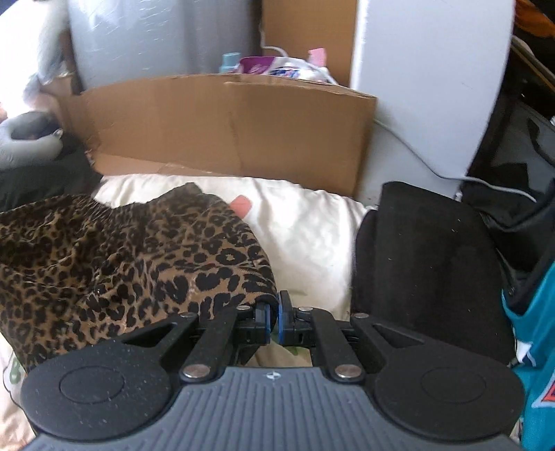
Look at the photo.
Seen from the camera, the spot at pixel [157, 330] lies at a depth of 2.8 in.
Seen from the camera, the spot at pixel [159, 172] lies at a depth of 21.4 in.
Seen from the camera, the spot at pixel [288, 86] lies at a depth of 14.1 in.
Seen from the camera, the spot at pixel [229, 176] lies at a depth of 21.2 in.
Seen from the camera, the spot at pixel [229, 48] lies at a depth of 20.8 in.
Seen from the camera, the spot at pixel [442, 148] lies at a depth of 14.7 in.
